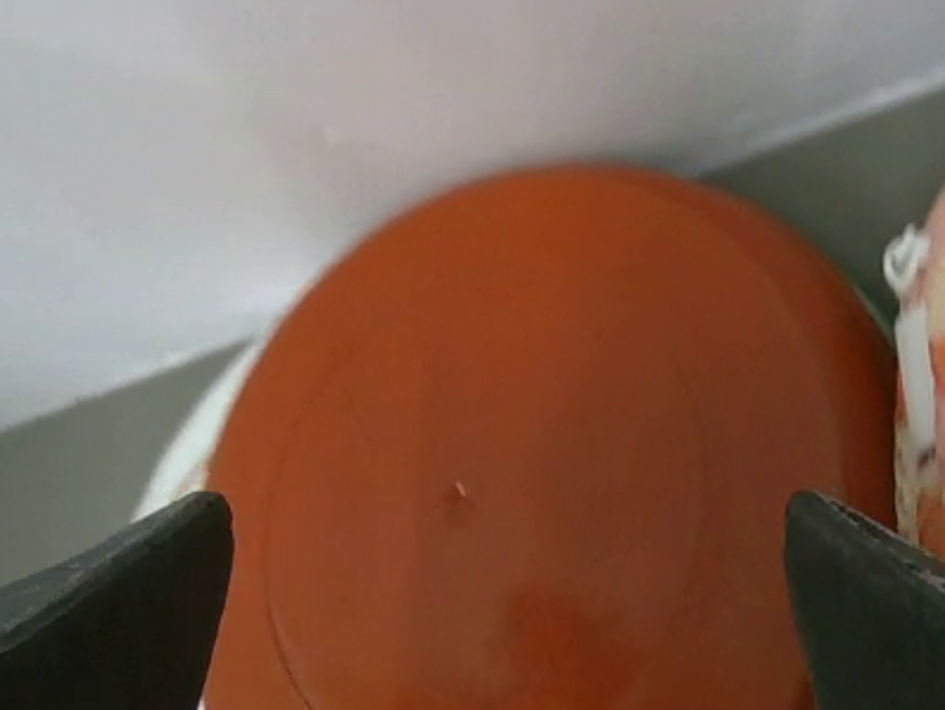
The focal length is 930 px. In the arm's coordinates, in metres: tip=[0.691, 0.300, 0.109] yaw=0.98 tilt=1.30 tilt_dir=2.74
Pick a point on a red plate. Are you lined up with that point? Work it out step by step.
Red plate: at (511, 708)
Where the gripper would land if it went straight down: (583, 538)
Error right in the image ≈ -0.017 m
Error up in the image ≈ -0.028 m
Image right, in the arm's axes = (cos(yaw), sin(yaw)) = (cos(0.98), sin(0.98)) = (0.557, 0.830)
Image up, in the arm's axes = (-sin(yaw), cos(yaw)) = (-0.830, 0.557)
Move = error right × image right + error up × image up = -0.017 × (0.557, 0.830) + (-0.028) × (-0.830, 0.557) = (0.014, -0.030) m
Target = tip + move = (0.691, 0.300) + (0.014, -0.030) = (0.705, 0.270) m
Length of the move = √(0.014² + (-0.030)²) = 0.033 m
Lined up (within 0.02 m)? 0.033 ≥ 0.02, so no
